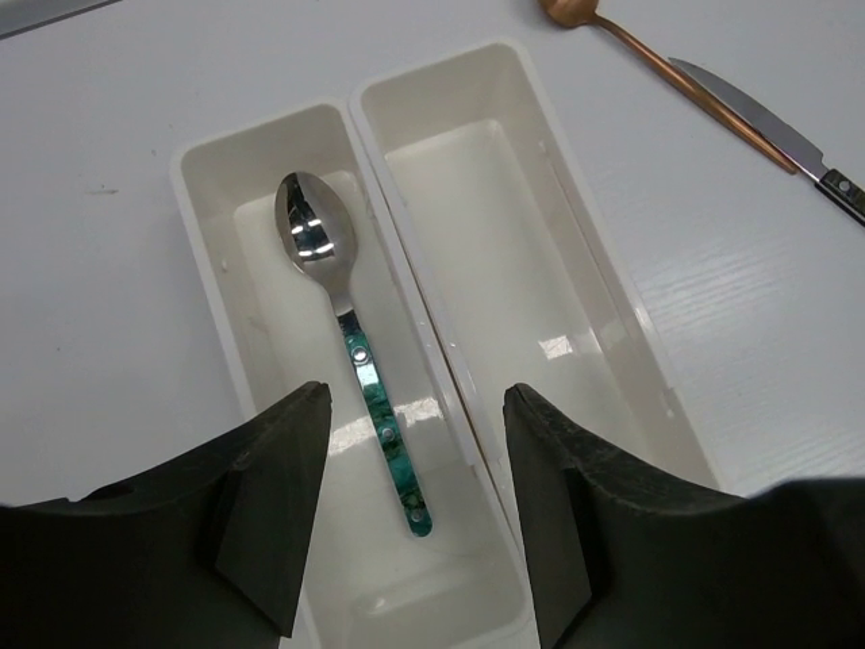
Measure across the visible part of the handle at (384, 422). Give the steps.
Physical size ~ 12.9 cm
Opposite edges: (346, 313), (425, 536)
Size in the image = sqrt((425 - 346)**2 + (536 - 313)**2) = 237 px
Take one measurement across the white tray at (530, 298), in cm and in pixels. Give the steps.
Physical size ~ 9.2 cm
Opposite edges: (437, 330), (611, 253)
Size in the image = sqrt((611 - 437)**2 + (330 - 253)**2) = 190 px
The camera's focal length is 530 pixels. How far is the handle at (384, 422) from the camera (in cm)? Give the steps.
Depth = focal length * physical size / size in the image = 530 * 12.9 / 237 = 28.8 cm
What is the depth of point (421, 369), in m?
0.303
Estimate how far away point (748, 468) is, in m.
0.294
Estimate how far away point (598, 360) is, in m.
0.301
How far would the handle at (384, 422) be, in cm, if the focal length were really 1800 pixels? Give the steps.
Depth = focal length * physical size / size in the image = 1800 * 12.9 / 237 = 98.0 cm
